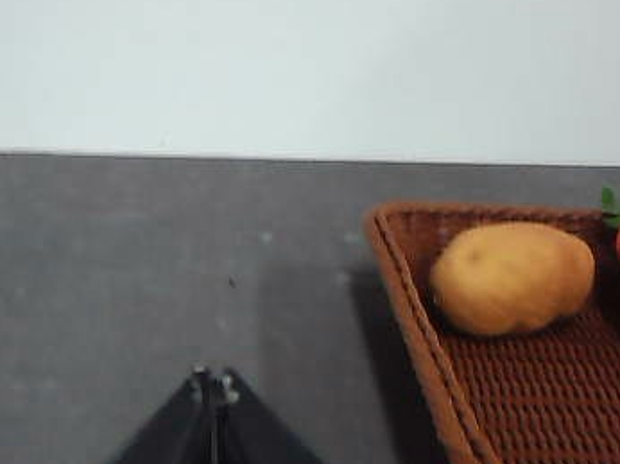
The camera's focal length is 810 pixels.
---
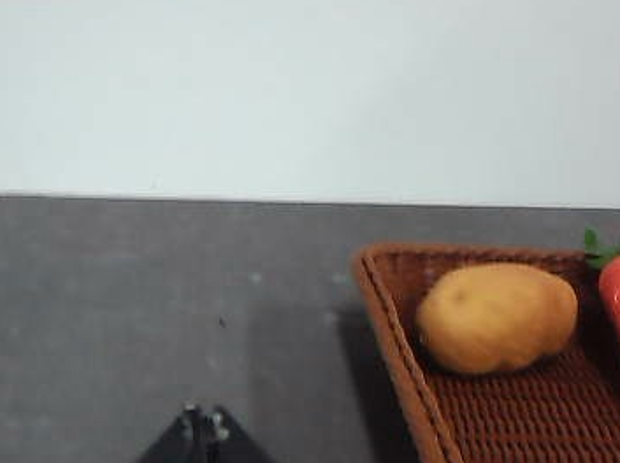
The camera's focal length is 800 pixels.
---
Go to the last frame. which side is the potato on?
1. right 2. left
1
